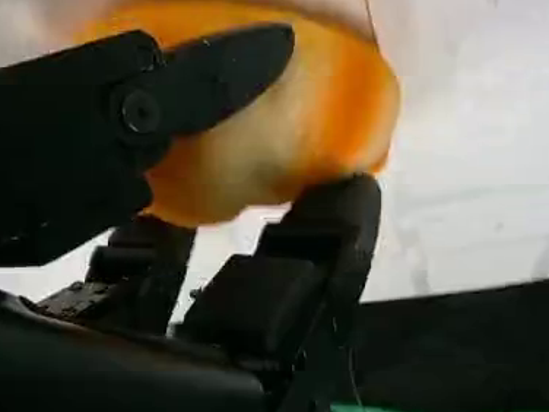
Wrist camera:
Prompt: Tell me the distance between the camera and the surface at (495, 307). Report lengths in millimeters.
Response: 760 mm

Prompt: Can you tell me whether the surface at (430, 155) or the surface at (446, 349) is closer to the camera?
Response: the surface at (430, 155)

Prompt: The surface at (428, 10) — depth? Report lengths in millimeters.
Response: 159 mm

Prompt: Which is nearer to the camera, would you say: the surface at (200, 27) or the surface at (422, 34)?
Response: the surface at (200, 27)

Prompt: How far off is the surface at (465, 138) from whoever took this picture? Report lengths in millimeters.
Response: 227 mm

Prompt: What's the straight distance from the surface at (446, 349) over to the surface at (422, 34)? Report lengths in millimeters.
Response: 668 mm

